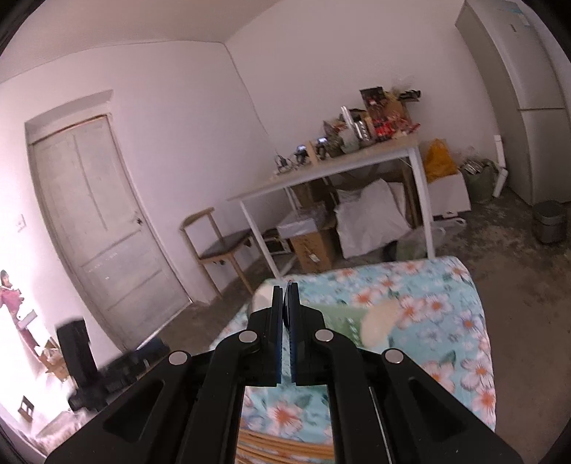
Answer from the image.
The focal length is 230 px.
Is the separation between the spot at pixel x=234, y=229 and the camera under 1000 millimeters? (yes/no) no
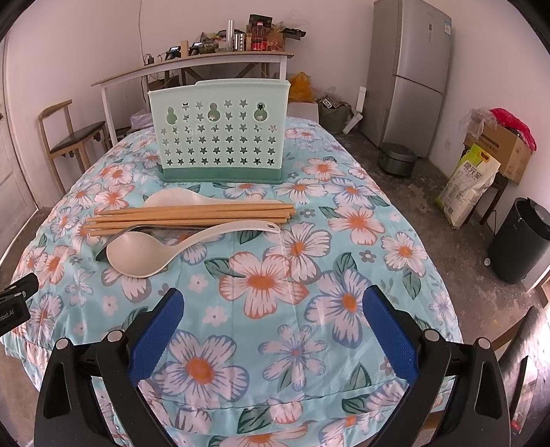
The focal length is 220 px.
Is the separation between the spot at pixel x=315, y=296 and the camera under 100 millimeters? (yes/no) no
